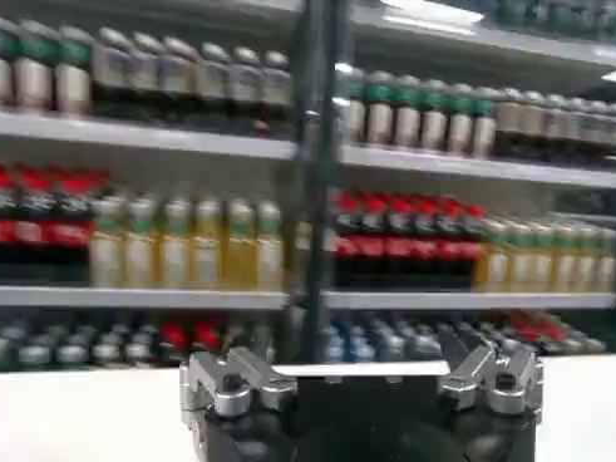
[request] Can you tell how far the spot at (246, 329) is from the camera? In centimeters, please. Format: JSON
[reply] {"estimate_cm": 115}
[request] closer to camera: the spot at (418, 285) or the spot at (9, 117)? Format: JSON
[reply] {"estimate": "spot at (9, 117)"}
[request] Is the spot at (144, 48) or is the spot at (85, 325) the farther one from the camera? Format: JSON
[reply] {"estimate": "spot at (85, 325)"}
